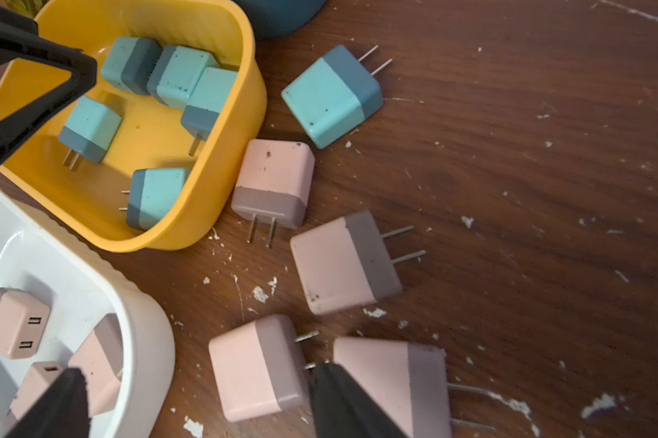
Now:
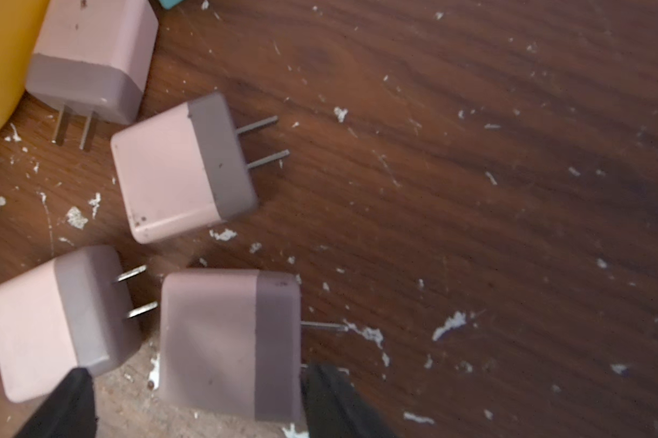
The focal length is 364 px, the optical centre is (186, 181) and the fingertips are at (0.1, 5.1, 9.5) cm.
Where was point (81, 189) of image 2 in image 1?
[262, 274]
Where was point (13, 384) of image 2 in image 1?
[229, 407]
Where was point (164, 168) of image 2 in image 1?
[330, 261]
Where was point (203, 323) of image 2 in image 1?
[367, 376]
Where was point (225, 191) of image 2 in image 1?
[377, 279]
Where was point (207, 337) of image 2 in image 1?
[370, 387]
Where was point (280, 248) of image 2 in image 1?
[424, 326]
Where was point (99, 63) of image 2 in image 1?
[280, 192]
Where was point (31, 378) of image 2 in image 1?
[242, 403]
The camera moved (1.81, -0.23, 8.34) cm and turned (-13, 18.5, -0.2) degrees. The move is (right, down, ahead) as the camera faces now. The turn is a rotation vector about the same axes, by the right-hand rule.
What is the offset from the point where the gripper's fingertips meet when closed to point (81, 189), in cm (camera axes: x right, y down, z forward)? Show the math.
Same point in image 1: (262, 274)
Lens distortion: small
With the camera's turn undone = (262, 274) rotated by (13, -18.5, 0.2) degrees = (142, 188)
Disparity in x = 142 - 81 = 61 px
Pixels from centre = 142 - 186 = -44 px
Depth = (focal length * move right - pixels from centre * move ahead) / disparity = (364 * 1.81 - (-44) * 8.34) / 61 = (658.84 - (-366.96)) / 61 = 1025.8 / 61 = 16.8 cm
Right of the camera = (x - centre x) * depth / focal length = (81 - 186) * 16.8 / 364 = -4.8 cm
Down from the camera = (y - centre y) * depth / focal length = (189 - 181) * 16.8 / 364 = 0.4 cm
From the fingertips = (right, down, depth) - fingertips = (-4.8, 0.4, 16.8) - (0.1, 5.1, 9.5) = (-4.9, -4.7, 7.3) cm
Between the fingers? no
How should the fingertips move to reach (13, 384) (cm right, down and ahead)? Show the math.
Same point in image 1: (229, 407)
Lens distortion: small
With the camera's turn undone = (229, 407) rotated by (13, -18.5, 0.2) degrees = (111, 307)
Disparity in x = 111 - 13 = 98 px
Pixels from centre = 111 - 186 = -75 px
Depth = (focal length * move right - pixels from centre * move ahead) / disparity = (364 * 1.81 - (-75) * 8.34) / 98 = (658.84 - (-625.5)) / 98 = 1284.34 / 98 = 13.1 cm
Right of the camera: about -6.3 cm
Down from the camera: about 6.9 cm
From the fingertips = (right, down, depth) - fingertips = (-6.3, 6.9, 13.1) - (0.1, 5.1, 9.5) = (-6.4, 1.8, 3.6) cm
Between the fingers? no
